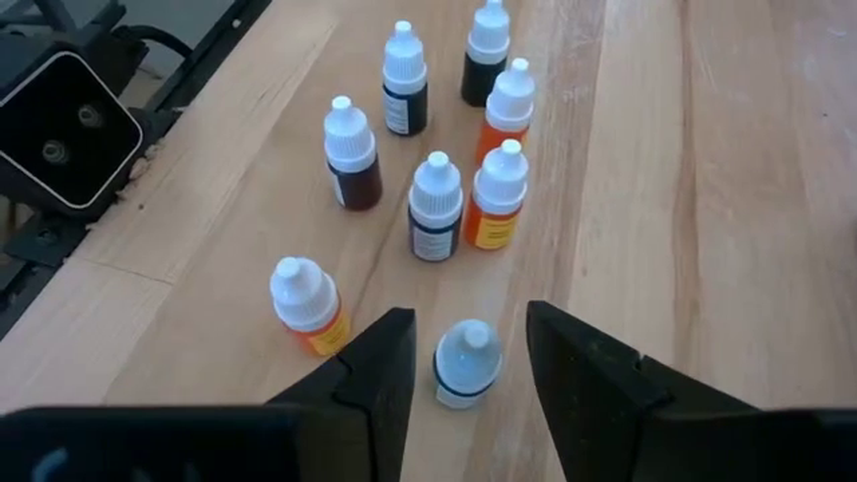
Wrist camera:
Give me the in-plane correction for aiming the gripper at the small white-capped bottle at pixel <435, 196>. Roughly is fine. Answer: It needs 0.01 m left and 0.02 m up.
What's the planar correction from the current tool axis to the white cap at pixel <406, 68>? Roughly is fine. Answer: Move the gripper 0.02 m left and 0.06 m up.
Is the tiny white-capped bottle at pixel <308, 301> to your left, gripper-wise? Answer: Yes.
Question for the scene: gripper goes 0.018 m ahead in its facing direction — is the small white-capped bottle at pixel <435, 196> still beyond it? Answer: Yes.
